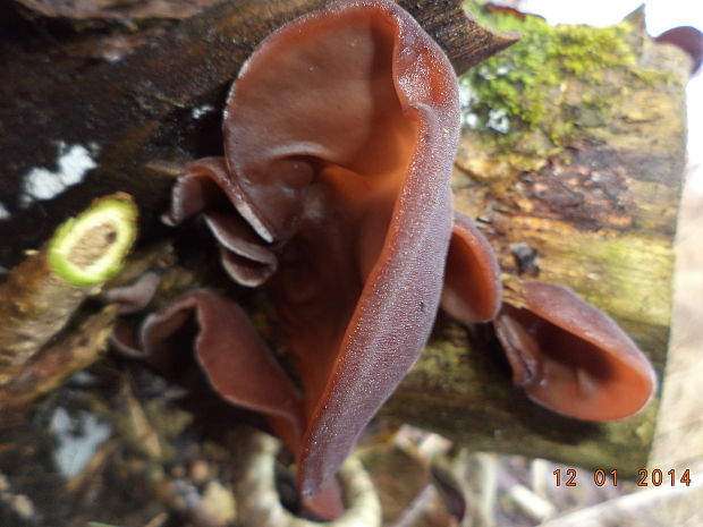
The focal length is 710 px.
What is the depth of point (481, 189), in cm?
15.2
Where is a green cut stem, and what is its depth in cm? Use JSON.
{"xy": [94, 241], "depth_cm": 10.9}
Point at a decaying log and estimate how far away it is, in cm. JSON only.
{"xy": [574, 247], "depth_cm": 15.1}
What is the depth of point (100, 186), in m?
0.127
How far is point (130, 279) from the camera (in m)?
0.143
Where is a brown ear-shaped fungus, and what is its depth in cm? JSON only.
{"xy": [573, 355], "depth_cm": 14.8}
